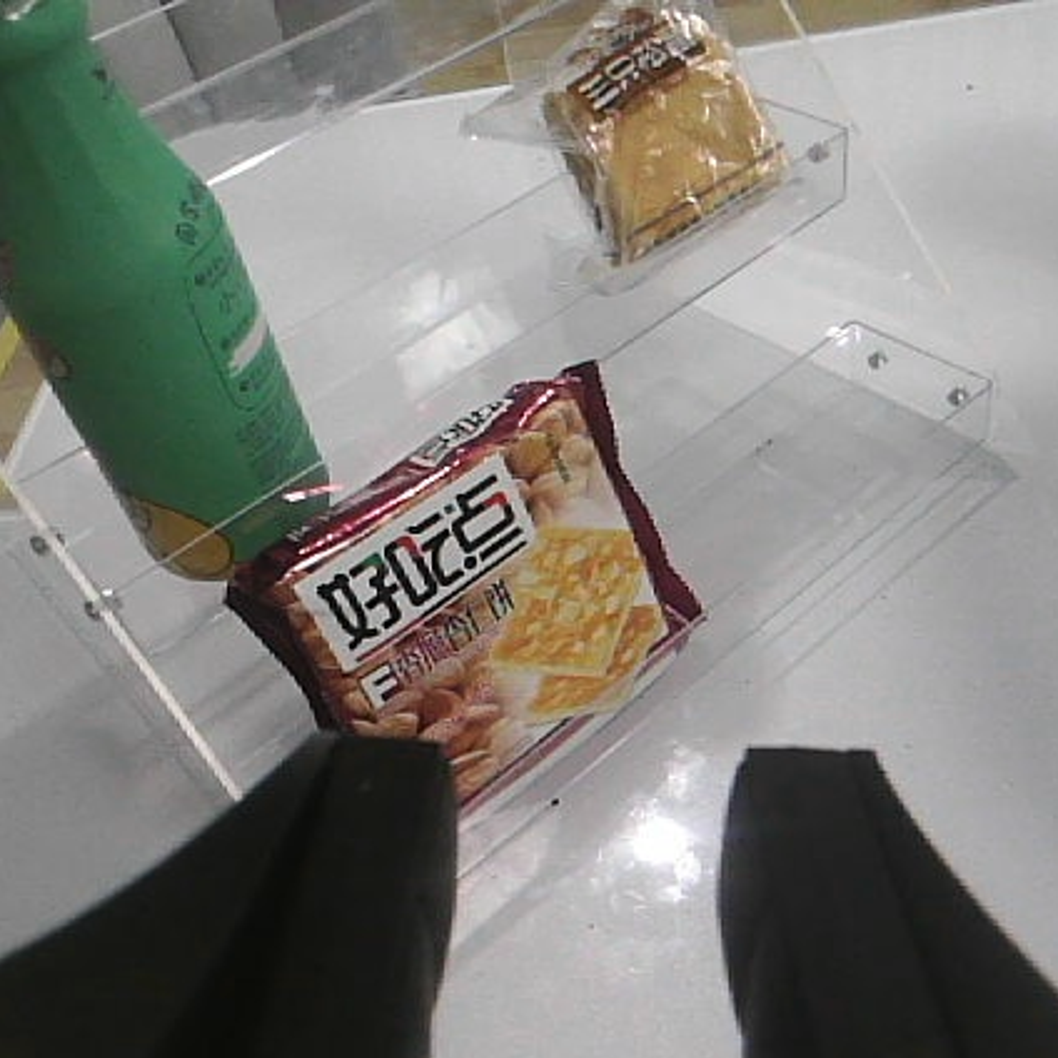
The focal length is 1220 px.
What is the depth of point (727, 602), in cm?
50.6
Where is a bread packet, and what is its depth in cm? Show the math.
Position in the image: (490, 597)
Endpoints: (317, 714), (638, 495)
Span in the image = √((638 − 317)² + (714 − 495)²) = 389 px
Physical span ≈ 13.6 cm
Depth = focal length × physical span ÷ span in the image = 1220 × 13.6 ÷ 389 = 42.7 cm
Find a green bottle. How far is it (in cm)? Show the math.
Position in the image: (126, 288)
Endpoints: (12, 318), (220, 214)
Span in the image = √((220 − 12)² + (318 − 214)²) = 233 px
Physical span ≈ 6.4 cm
Depth = focal length × physical span ÷ span in the image = 1220 × 6.4 ÷ 233 = 33.5 cm
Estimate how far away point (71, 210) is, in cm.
32.5
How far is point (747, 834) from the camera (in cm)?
10.1
